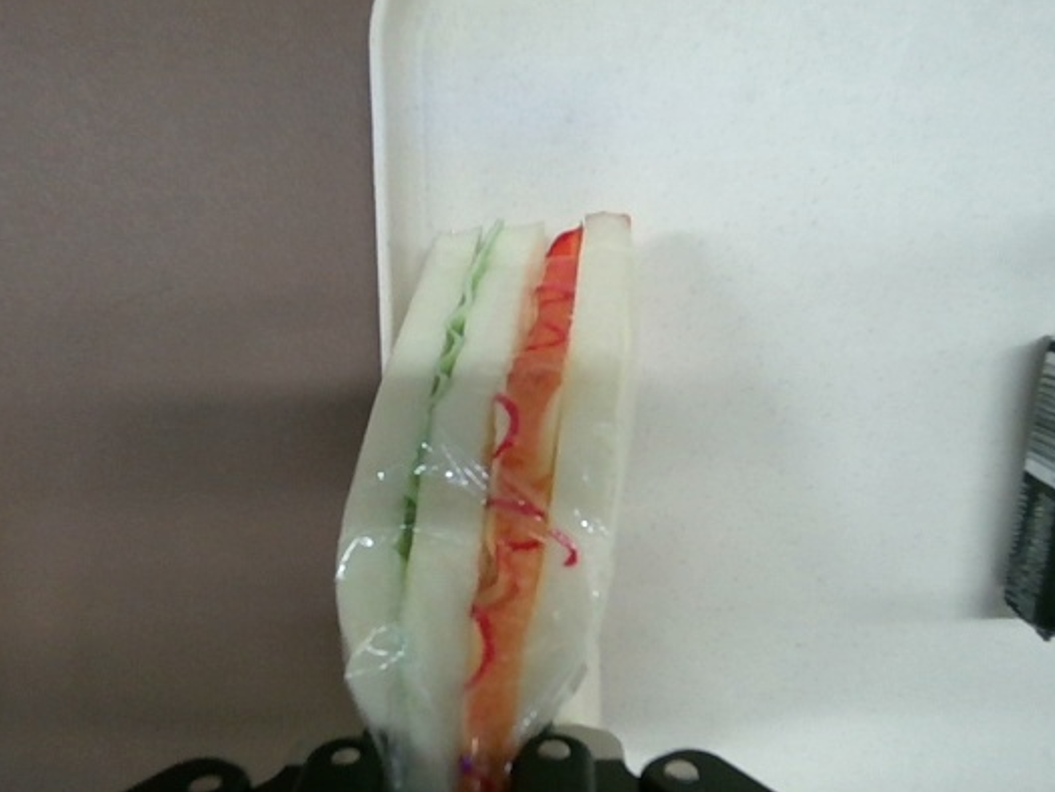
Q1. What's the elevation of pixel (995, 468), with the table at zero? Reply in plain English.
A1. It's 0.0 cm up.

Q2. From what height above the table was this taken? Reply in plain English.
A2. It's 21.4 cm up.

